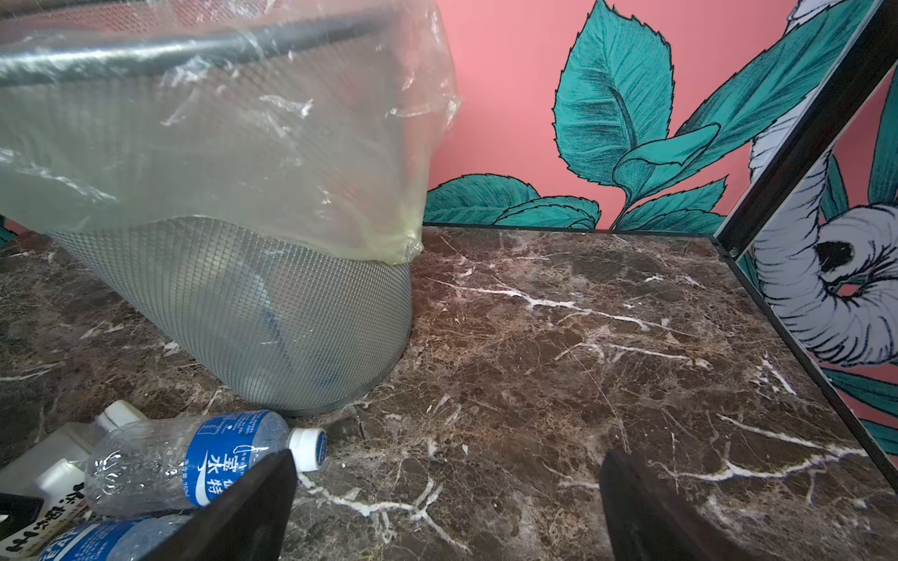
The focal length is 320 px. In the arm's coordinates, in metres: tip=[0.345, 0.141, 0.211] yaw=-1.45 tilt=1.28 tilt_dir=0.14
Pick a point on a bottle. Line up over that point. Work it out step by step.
Bottle: at (166, 464)
Going straight down, the gripper lands: below the image
Gap right in the image ≈ -0.207 m
Gap up in the image ≈ 0.052 m
Image right, in the arm's axes = (cos(yaw), sin(yaw)) = (cos(-1.45), sin(-1.45)) = (0.121, -0.993)
Image up, in the arm's axes = (-sin(yaw), cos(yaw)) = (0.993, 0.121)
Move = gap right × image right + gap up × image up = -0.207 × (0.121, -0.993) + 0.052 × (0.993, 0.121) = (0.027, 0.212) m
New position = tip + move = (0.345, 0.141) + (0.027, 0.212) = (0.372, 0.353) m
Distance to move = √(0.027² + 0.212²) = 0.214 m
Lined up already (within 0.02 m)? 0.214 ≥ 0.02, so no
